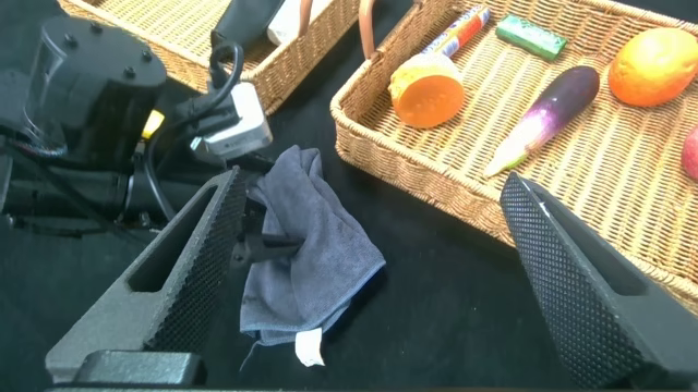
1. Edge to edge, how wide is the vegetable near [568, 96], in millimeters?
36 mm.
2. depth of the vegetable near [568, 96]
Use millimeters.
364 mm.
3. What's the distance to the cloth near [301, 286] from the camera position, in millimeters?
314 mm.
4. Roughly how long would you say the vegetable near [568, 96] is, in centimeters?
16.8 cm.
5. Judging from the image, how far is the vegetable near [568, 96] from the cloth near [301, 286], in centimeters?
33.1 cm.
